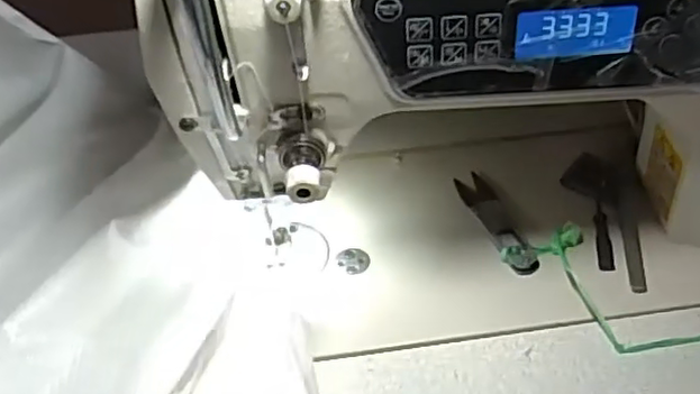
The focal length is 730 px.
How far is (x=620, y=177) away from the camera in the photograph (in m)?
0.487

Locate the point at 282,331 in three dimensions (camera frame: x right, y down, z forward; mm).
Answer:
(-36, 75, 414)

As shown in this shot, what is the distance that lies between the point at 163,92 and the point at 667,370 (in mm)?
302

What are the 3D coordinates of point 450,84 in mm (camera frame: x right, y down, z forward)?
(48, -54, 346)

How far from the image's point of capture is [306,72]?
1.124 feet

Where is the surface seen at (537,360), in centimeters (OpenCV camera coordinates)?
(10.6, 9.3, 40.2)

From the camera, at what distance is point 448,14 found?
322mm

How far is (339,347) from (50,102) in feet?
0.907

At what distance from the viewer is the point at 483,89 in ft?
1.145

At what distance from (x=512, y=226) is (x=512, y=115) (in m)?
0.105

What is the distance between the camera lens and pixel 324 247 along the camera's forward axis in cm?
48.4

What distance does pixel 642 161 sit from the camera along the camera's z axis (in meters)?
0.482

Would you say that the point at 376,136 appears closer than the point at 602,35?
No

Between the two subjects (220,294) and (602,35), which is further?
(220,294)

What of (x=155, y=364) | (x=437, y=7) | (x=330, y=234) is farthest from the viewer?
(x=330, y=234)

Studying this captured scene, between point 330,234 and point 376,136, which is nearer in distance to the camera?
point 330,234

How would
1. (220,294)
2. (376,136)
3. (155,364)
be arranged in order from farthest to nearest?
(376,136) > (220,294) > (155,364)

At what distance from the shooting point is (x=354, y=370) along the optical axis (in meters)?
0.413

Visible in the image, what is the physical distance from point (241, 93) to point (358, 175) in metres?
0.180

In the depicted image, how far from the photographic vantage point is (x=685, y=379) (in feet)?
1.252

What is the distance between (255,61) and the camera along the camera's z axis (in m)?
0.342

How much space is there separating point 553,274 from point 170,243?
9.23 inches

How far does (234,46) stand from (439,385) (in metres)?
0.209
